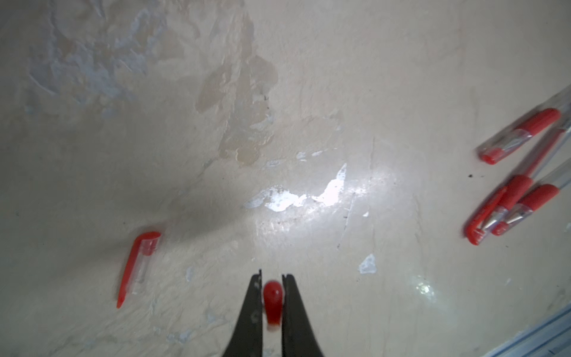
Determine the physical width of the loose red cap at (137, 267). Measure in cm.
1.2 centimeters
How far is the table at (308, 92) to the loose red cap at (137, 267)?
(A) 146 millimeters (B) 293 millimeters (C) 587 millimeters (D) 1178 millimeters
A
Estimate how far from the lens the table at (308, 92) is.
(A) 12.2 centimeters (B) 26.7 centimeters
A
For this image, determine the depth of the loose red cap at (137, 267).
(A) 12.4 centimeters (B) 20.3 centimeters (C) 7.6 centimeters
A
